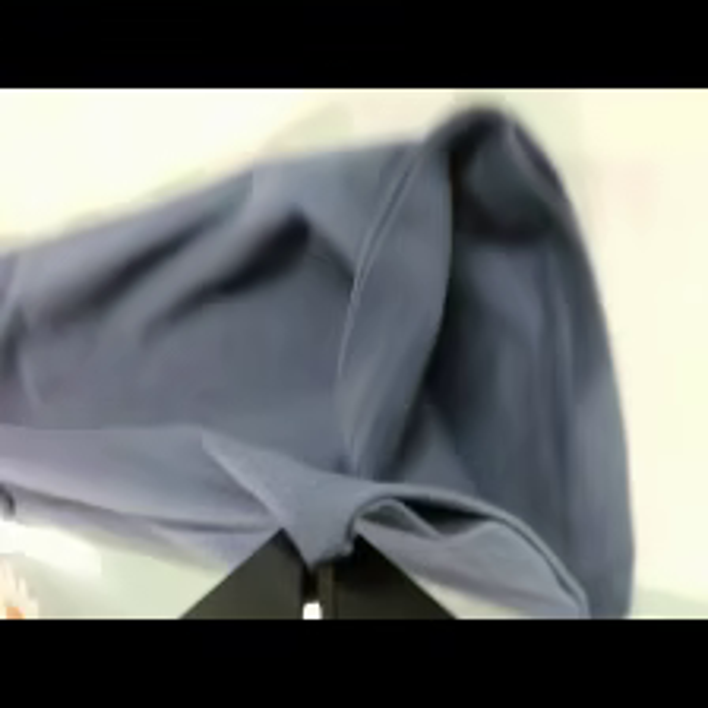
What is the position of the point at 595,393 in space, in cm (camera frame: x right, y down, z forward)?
(8.7, 0.0, 21.8)

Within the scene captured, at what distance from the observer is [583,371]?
0.218 m

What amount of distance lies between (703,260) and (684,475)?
0.202 feet

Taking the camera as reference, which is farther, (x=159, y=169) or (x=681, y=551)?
(x=159, y=169)

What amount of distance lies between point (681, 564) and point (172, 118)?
0.252 metres

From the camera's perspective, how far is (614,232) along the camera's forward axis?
0.666 ft

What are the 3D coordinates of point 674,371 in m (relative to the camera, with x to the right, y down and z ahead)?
(0.103, -0.006, 0.203)

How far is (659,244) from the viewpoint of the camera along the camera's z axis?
0.197 m

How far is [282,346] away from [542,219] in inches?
4.59

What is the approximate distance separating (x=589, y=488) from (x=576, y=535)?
0.055ft

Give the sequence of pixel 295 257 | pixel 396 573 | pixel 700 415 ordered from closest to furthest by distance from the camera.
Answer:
1. pixel 396 573
2. pixel 700 415
3. pixel 295 257

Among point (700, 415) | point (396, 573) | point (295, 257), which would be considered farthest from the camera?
point (295, 257)

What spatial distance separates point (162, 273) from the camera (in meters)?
0.320

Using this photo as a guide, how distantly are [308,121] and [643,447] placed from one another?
0.157m

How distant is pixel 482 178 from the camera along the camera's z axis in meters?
0.222

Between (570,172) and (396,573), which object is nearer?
(396,573)

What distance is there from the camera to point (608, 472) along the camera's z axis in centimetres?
22.1

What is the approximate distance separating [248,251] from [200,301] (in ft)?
0.124

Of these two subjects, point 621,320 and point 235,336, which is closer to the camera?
point 621,320

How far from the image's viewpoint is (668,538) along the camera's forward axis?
0.712ft

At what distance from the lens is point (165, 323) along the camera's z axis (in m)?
0.324

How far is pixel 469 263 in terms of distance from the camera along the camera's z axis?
233 millimetres

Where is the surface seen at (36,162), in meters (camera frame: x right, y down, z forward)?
(-0.142, -0.121, 0.380)
